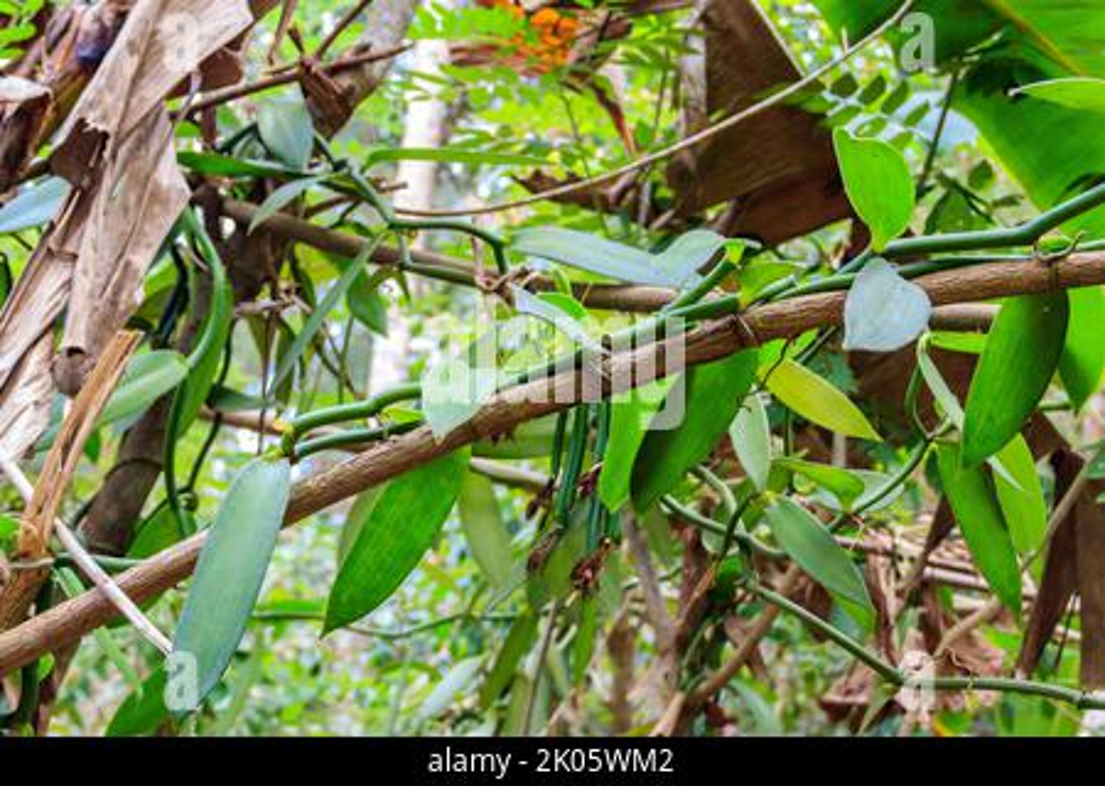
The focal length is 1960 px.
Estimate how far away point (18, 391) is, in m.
1.335
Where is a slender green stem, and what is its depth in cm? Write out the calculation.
Position in the image: (347, 413)
Edge pixels: (281, 443), (421, 386)
Apparent span = √((421 − 281)² + (443 − 386)²) = 151 px
True span ≈ 9.5 cm
Depth = focal length × true span ÷ apparent span = 1960 × 9.5 ÷ 151 = 123.3 cm
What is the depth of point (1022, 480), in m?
1.530
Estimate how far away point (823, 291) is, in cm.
121.8
